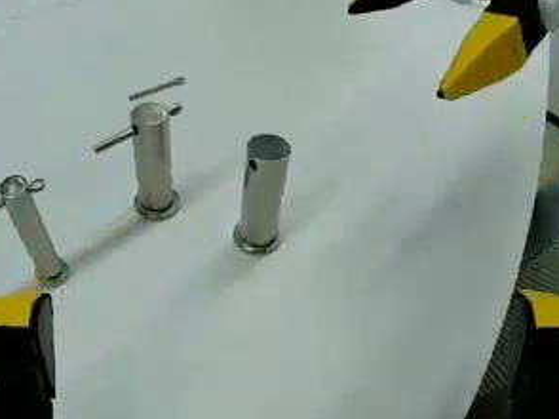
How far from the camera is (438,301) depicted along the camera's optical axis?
0.207 meters

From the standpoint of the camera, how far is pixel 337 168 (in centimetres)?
27.3

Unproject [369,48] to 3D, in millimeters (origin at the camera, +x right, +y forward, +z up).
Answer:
(104, 423, 179)

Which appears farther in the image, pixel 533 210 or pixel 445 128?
pixel 445 128

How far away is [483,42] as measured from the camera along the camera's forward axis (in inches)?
5.88

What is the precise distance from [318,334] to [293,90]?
22.1 centimetres

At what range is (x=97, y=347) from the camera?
16.4cm

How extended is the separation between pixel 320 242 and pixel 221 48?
0.803 ft

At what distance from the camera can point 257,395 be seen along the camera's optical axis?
0.163 meters

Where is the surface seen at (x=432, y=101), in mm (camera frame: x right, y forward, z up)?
(149, 359, 99)

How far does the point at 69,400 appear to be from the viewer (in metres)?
0.144

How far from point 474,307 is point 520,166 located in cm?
16.6

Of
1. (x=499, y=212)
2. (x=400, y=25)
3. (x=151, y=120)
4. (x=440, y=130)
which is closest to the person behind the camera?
(x=151, y=120)

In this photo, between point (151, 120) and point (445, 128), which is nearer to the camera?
point (151, 120)

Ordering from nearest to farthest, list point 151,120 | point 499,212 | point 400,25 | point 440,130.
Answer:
point 151,120
point 499,212
point 440,130
point 400,25

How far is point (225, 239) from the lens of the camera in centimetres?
22.0

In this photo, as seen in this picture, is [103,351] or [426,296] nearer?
[103,351]

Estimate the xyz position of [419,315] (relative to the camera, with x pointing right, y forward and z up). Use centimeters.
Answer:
(7.3, 20.0, -5.8)

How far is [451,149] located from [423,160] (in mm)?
37

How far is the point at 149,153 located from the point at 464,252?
193mm

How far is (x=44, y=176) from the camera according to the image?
22.7cm

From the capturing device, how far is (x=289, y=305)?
19.8 centimetres

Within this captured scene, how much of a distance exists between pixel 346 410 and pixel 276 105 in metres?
0.234
